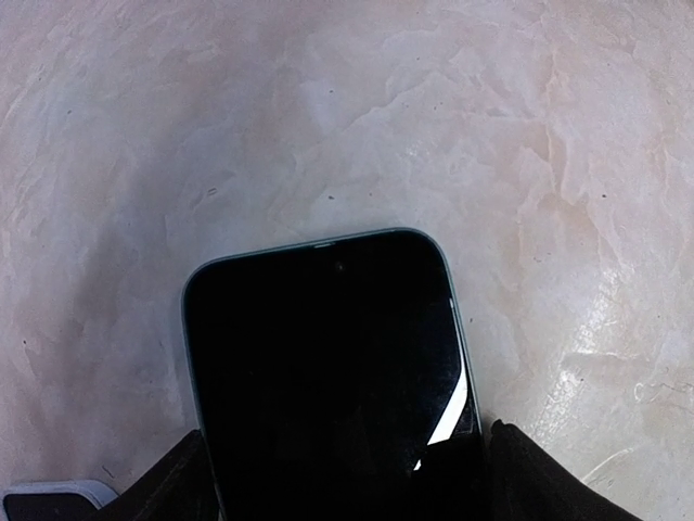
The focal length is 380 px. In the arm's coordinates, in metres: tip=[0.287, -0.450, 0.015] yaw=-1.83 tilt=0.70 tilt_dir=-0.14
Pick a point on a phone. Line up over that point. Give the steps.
Phone: pixel (329, 355)
Going straight down, the gripper lands at: (352, 450)
Offset right in the picture ≈ -0.006 m
Offset up in the picture ≈ 0.026 m
Picture right, in the arm's axes = (cos(yaw), sin(yaw)) = (cos(-1.83), sin(-1.83)) = (-0.256, -0.967)
Picture up, in the arm's axes = (-sin(yaw), cos(yaw)) = (0.967, -0.256)
Move = offset right × picture right + offset up × picture up = -0.006 × (-0.256, -0.967) + 0.026 × (0.967, -0.256) = (0.027, -0.001) m
Goal = tip + move = (0.287, -0.450) + (0.027, -0.001) = (0.314, -0.451) m
Length of the move = √(0.027² + (-0.001)²) = 0.027 m
Lined up to begin with (within 0.02 m)? 0.027 ≥ 0.02, so no
